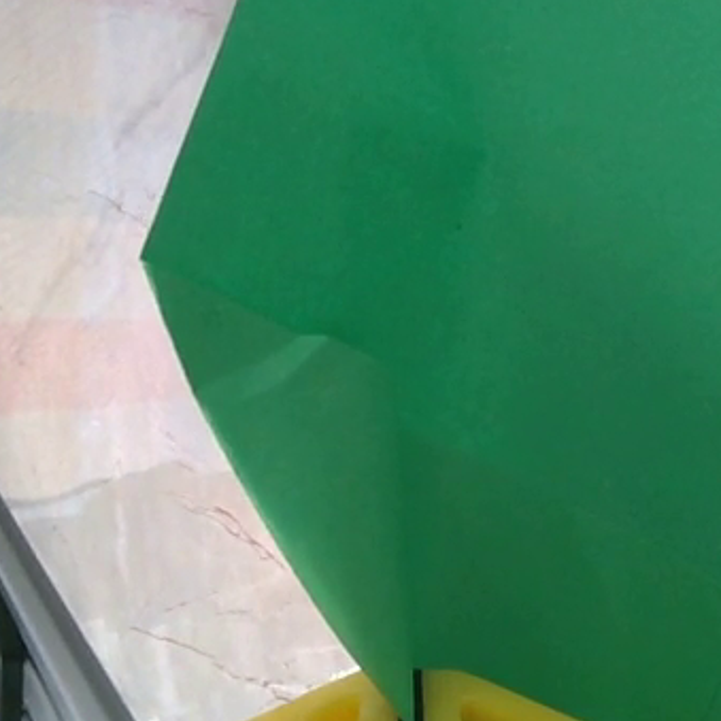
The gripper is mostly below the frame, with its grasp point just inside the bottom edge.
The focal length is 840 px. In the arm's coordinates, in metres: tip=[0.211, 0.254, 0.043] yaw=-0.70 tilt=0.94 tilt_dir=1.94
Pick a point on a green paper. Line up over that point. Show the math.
Green paper: pixel (647, 273)
Spot straight below the gripper: (538, 669)
Offset right in the picture: about 0.012 m
Offset up in the picture: about 0.049 m
Picture right, in the arm's axes = (cos(yaw), sin(yaw)) = (cos(-0.70), sin(-0.70)) = (0.765, -0.644)
Picture up, in the arm's axes = (-sin(yaw), cos(yaw)) = (0.644, 0.765)
Move = offset right * picture right + offset up * picture up = 0.012 * (0.765, -0.644) + 0.049 * (0.644, 0.765) = (0.041, 0.030) m
New position = tip + move = (0.211, 0.254) + (0.041, 0.030) = (0.252, 0.284) m
Distance to move = sqrt(0.041^2 + 0.030^2) = 0.051 m
Already lined up (within 0.02 m)? 0.051 >= 0.02, so no
